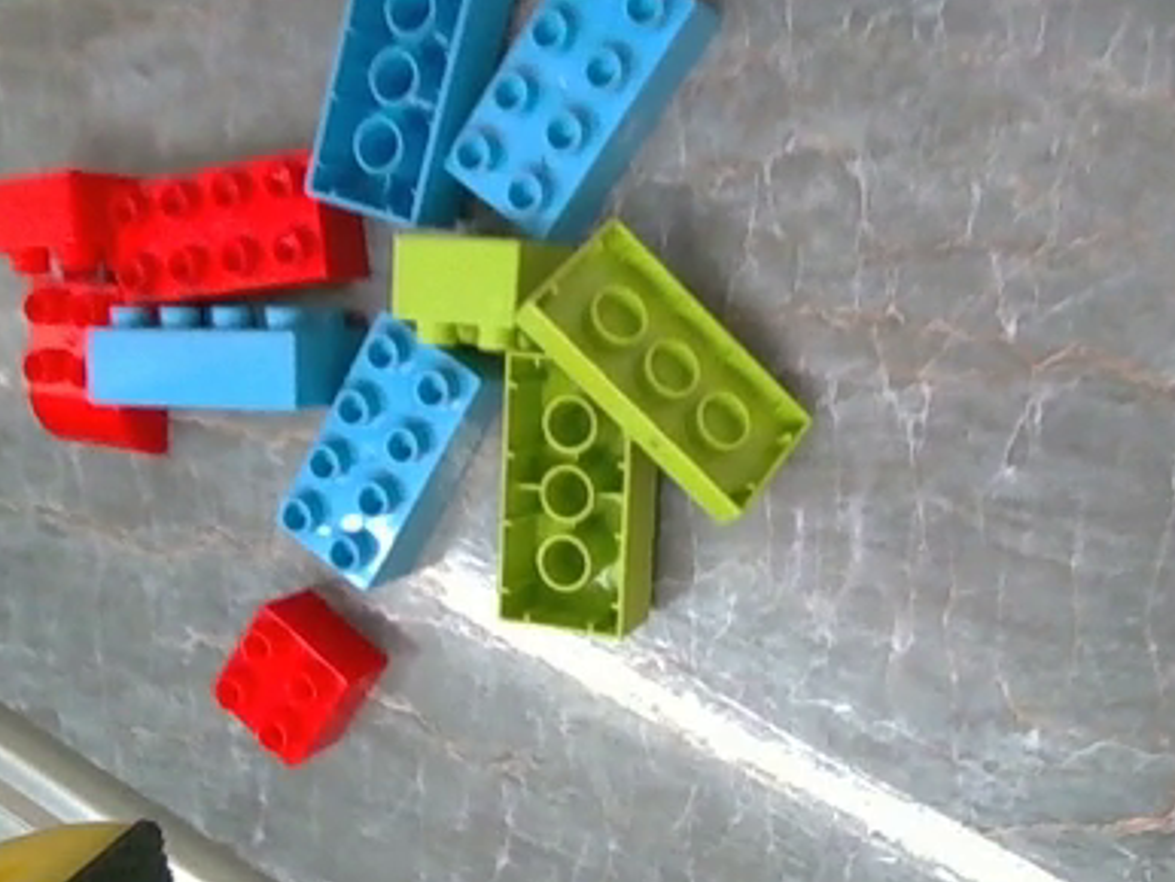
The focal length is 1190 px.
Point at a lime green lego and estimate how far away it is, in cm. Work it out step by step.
Position in the image: (622, 326)
Opposite edges: (561, 266), (772, 476)
Size in pixels = sqrt((772 - 561)**2 + (476 - 266)**2) = 298 px
Actual size ~ 6.5 cm
Distance = focal length * actual size / size in pixels = 1190 * 6.5 / 298 = 26.0 cm
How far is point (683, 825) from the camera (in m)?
0.293
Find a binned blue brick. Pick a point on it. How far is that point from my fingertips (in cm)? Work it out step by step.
Where the fingertips would meet: pixel (683, 878), depth ~ 9.3 cm
Binned blue brick: pixel (589, 77), depth ~ 26.0 cm
Ahead = object depth - fingertip depth = 26.0 - 9.3 = 16.7 cm
Right of the fingertips ~ -2.0 cm
Down from the fingertips ~ -11.2 cm
Total distance = sqrt(ahead**2 + right**2 + down**2) = sqrt(16.7**2 + (-2.0)**2 + (-11.2)**2) = 20.2 cm
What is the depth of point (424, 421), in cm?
28.6
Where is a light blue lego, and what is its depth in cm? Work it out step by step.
Position in the image: (175, 357)
Opposite edges: (86, 357), (351, 357)
Size in pixels = 351 - 86 = 265 px
Actual size ~ 6.9 cm
Distance = focal length * actual size / size in pixels = 1190 * 6.9 / 265 = 31.0 cm
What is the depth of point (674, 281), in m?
0.261
